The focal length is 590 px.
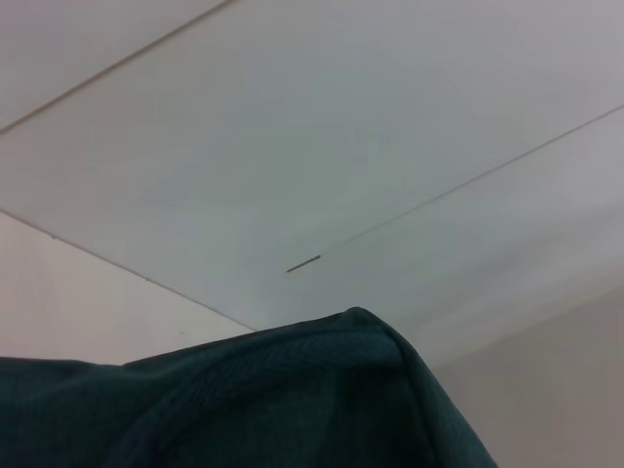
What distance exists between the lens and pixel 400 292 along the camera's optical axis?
0.908 m

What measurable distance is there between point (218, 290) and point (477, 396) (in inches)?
45.42

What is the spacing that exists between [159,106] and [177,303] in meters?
0.293

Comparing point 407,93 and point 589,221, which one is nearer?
point 407,93

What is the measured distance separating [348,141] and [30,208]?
24.5cm

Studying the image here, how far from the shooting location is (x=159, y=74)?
13.89 inches

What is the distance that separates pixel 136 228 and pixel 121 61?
0.184 metres

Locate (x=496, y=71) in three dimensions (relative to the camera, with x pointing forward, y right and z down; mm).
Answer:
(477, 152, -132)

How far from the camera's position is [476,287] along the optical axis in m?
1.037

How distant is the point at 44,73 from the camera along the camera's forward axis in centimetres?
32.4

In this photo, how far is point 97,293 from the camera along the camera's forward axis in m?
0.488

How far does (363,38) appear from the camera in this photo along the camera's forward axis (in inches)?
15.25

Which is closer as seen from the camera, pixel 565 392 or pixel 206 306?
pixel 206 306

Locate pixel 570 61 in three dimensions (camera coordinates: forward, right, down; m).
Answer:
(0.505, 0.223, -0.148)

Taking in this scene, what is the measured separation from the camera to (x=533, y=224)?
0.851 meters

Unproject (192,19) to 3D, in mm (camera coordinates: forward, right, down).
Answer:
(327, -62, -119)

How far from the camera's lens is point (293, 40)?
1.205 feet

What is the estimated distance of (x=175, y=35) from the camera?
0.333m

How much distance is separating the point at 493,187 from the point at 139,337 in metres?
0.421

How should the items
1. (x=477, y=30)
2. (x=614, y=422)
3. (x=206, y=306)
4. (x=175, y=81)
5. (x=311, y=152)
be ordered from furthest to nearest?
1. (x=614, y=422)
2. (x=206, y=306)
3. (x=311, y=152)
4. (x=477, y=30)
5. (x=175, y=81)

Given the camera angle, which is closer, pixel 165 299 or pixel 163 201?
pixel 163 201

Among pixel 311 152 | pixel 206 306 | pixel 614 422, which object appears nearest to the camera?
pixel 311 152

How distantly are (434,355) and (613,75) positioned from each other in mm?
1022
